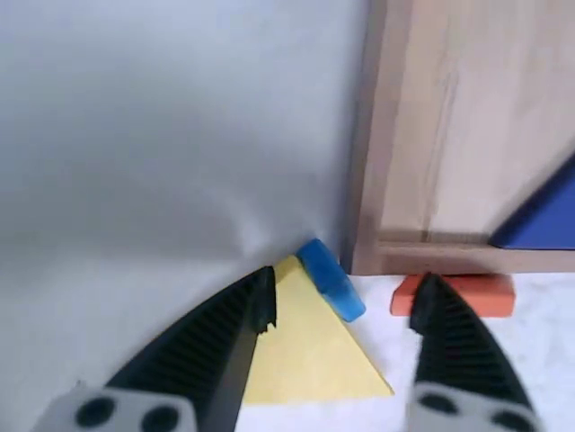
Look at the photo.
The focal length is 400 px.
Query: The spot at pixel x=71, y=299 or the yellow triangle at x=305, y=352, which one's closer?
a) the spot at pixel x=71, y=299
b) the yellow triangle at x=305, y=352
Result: a
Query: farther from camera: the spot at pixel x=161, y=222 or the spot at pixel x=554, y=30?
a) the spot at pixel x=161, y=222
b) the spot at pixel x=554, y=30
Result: b
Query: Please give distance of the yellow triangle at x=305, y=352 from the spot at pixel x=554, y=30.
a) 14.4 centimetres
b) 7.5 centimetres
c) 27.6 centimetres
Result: a
